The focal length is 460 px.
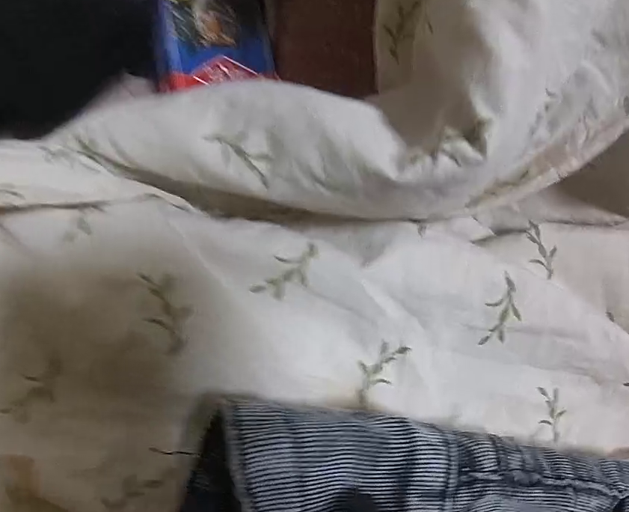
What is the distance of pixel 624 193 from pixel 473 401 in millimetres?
105

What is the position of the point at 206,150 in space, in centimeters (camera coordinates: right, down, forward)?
(-3.2, -3.3, 13.6)

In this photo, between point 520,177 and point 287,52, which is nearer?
point 520,177

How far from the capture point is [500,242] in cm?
15.5

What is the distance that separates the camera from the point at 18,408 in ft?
0.355

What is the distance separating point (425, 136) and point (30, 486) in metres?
0.144

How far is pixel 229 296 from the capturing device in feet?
0.444

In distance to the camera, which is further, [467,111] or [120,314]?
[120,314]

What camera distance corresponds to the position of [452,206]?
133 mm

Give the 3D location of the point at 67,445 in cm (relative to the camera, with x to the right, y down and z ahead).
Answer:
(-7.1, 5.1, 11.0)

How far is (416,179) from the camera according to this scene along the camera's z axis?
0.366 ft

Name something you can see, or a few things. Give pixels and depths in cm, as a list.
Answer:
- blue box (213,41): 21.5 cm

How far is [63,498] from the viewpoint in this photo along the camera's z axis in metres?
0.104

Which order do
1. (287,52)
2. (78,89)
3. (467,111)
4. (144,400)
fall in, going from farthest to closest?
(287,52), (78,89), (144,400), (467,111)

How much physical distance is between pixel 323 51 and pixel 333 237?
0.350 feet

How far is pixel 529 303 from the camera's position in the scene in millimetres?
148

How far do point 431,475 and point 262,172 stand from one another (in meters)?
0.097

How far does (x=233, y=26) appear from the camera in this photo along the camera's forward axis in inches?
8.66
